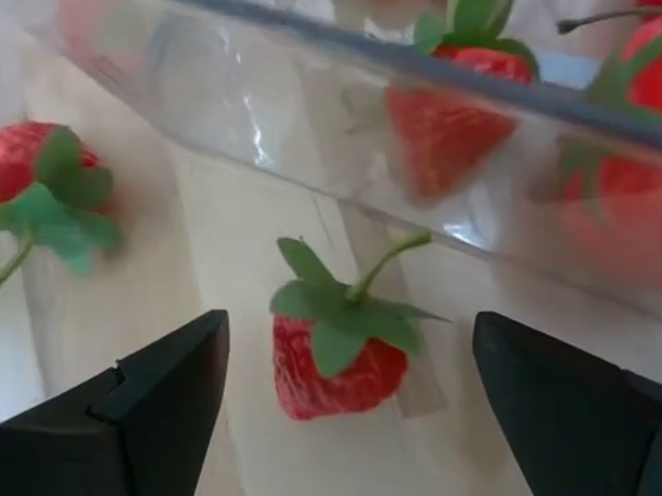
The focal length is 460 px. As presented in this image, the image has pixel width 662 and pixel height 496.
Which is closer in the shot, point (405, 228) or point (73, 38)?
point (405, 228)

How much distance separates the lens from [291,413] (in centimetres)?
10.8

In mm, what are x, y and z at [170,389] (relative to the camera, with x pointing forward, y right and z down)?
(71, -26, 23)

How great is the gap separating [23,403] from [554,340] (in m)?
0.14

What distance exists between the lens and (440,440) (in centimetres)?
11.4

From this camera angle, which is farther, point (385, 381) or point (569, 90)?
point (569, 90)

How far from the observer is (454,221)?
0.12 m

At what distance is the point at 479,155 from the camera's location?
0.369 feet

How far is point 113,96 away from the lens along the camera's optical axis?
0.14 metres

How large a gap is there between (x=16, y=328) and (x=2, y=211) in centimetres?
4.1

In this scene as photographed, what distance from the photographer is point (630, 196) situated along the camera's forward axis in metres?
0.08

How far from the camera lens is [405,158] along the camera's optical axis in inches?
4.94

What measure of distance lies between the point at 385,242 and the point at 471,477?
62mm

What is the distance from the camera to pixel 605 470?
2.66 inches

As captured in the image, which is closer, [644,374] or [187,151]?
[644,374]

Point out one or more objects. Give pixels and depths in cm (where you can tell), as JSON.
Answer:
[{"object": "red strawberry", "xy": [333, 361], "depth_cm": 8.7}, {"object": "clear wall", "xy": [322, 127]}]

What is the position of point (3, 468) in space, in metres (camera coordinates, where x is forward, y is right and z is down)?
(0.038, -0.028, 0.019)

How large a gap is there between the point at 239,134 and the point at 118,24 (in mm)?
60
